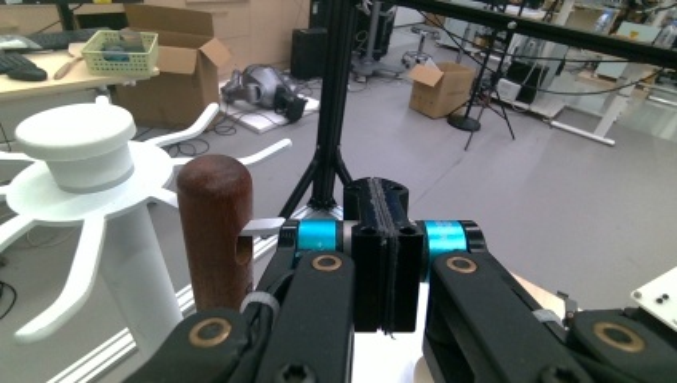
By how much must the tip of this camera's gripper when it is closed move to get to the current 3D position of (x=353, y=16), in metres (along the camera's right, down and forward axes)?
(0.045, -0.646, 1.150)

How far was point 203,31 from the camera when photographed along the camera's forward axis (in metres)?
2.15

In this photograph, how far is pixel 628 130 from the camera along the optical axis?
328.1cm

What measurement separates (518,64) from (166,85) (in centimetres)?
309.1

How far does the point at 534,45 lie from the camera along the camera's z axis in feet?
10.82

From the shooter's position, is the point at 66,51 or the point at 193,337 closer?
the point at 193,337

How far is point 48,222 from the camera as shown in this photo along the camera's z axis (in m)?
0.09

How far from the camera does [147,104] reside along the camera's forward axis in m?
2.14

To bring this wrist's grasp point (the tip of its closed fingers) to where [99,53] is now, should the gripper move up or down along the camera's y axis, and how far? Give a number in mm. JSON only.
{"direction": "up", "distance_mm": 478}

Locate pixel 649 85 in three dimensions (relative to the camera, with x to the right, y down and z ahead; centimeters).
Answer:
(370.5, -126.6, 411.1)

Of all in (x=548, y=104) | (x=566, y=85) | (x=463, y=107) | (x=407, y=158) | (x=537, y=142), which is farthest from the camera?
(x=566, y=85)

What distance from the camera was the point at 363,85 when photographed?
11.127ft

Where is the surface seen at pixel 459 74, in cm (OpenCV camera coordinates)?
(97.5, -95.1, 280.3)

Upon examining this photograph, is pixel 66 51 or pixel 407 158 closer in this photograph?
pixel 66 51

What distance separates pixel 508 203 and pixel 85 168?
2.19 m

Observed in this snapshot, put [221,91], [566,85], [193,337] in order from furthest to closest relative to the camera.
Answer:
[566,85], [221,91], [193,337]

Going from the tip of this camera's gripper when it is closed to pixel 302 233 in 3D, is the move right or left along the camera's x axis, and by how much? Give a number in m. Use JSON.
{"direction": "left", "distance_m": 0.018}

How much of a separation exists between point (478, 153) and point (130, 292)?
2.62 metres

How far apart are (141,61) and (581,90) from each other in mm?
4515

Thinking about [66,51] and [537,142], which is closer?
[66,51]

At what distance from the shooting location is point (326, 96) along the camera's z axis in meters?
1.42

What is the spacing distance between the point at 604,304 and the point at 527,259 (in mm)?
334

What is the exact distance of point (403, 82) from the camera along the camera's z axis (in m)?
3.61

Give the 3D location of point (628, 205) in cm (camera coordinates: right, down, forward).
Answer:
(182.5, 8.7, 216.6)

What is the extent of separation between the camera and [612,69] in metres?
4.10

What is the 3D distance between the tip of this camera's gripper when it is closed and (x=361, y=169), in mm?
2025

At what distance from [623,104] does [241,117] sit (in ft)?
10.13
